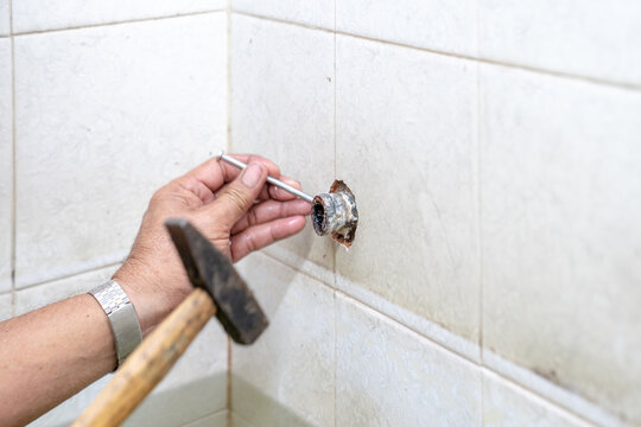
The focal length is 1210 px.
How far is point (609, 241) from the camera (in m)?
0.860
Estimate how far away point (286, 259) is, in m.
1.195
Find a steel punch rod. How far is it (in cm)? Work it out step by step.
Position in the image: (268, 178)
Edge pixels: (219, 154), (312, 201)
Size in the image = √((312 − 219)² + (201 − 154)²) = 104 px
Actual size ≈ 9.6 cm
Depth = focal length × actual size / size in the image = 1210 × 9.6 / 104 = 111.7 cm
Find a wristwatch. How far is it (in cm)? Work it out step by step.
Position in the image: (119, 318)
Edge pixels: (107, 281), (131, 351)
Size in the image = √((131 − 107)² + (351 − 281)²) = 74 px
Actual size ≈ 6.4 cm
Depth = focal length × actual size / size in the image = 1210 × 6.4 / 74 = 104.6 cm
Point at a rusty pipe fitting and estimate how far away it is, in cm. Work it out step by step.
Position in the image: (336, 214)
Edge pixels: (334, 182), (341, 243)
Size in the image = √((341 − 334)² + (243 − 182)²) = 61 px
Actual size ≈ 5.4 cm
Depth = focal length × actual size / size in the image = 1210 × 5.4 / 61 = 107.1 cm
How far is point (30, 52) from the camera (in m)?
1.103
